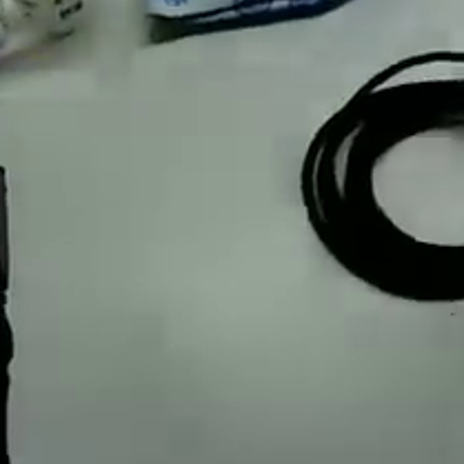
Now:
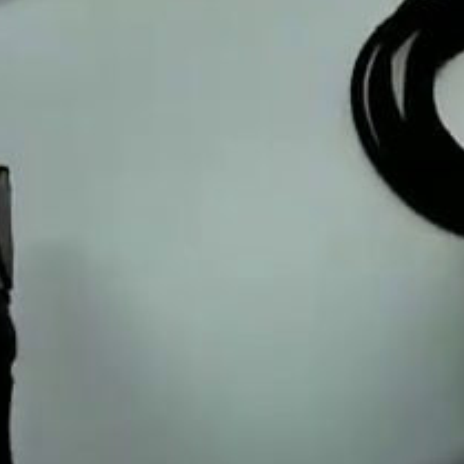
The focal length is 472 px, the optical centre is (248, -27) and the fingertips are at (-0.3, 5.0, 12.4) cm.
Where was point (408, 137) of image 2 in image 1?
[349, 216]
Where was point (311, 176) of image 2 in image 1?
[269, 246]
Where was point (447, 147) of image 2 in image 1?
[383, 225]
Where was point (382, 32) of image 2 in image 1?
[332, 124]
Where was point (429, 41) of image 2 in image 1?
[371, 132]
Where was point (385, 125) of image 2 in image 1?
[329, 204]
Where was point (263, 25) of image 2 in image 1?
[231, 116]
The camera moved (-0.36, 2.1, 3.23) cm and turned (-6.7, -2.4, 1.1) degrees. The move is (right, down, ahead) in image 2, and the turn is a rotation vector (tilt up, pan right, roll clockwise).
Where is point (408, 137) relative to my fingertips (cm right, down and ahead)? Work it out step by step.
Same point in image 1: (349, 216)
Lens distortion: large, but it has little effect on this depth
Corrected for the turn = (349, 216) rotated by (6.7, 2.4, -1.1) degrees = (368, 150)
Disparity in x = 368 − 408 = -40 px
Pixels from centre = 368 − 248 = 120 px
Depth = (focal length × move right − pixels from centre × move ahead) / disparity = (472 × (-0.36) − 120 × 3.23) / (-40) = (-169.92 − 387.6) / (-40) = -557.52 / (-40) = 13.9 cm
Right of the camera ≈ 5.1 cm
Down from the camera ≈ 5.3 cm
From the fingertips = (right, down, depth) − fingertips = (5.1, 5.3, 13.9) − (-0.3, 5.0, 12.4) = (5.4, 0.3, 1.5) cm
Is that point where the fingertips would close? no
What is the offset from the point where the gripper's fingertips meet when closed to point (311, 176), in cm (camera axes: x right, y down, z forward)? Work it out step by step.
Same point in image 1: (269, 246)
Lens distortion: too large to triangulate
Estimated depth ≈ 13.8 cm
Right of the camera ≈ 2.0 cm
Down from the camera ≈ 6.4 cm
From the fingertips = (right, down, depth) − fingertips = (2.0, 6.4, 13.8) − (-0.3, 5.0, 12.4) = (2.3, 1.4, 1.4) cm
Is that point where the fingertips would close? maybe
